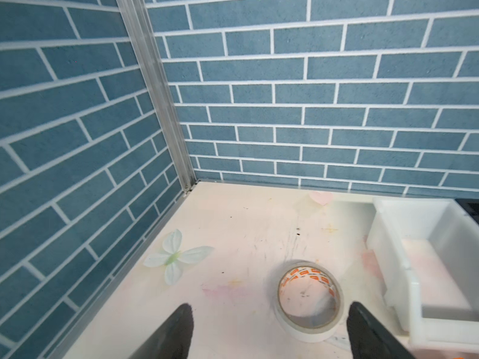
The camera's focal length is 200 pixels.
Tell me the sideways distance I'd have to cover to line up with the butterfly decal @ (174, 257). Roughly is fine.
From here, 16 centimeters to the left.
Before approaching the tape roll @ (299, 332), how far must I move horizontally and vertically to be lined up? Roughly is fine.
Move the gripper 4 centimeters to the right and 16 centimeters down.
Sideways distance, fingertips to the white container @ (391, 253)? Roughly is fine.
17 centimeters to the right to line up with the white container @ (391, 253).
Looking down the gripper's axis, how far ahead of the tips is the white container @ (391, 253)? Roughly is fine.
Approximately 15 centimeters.
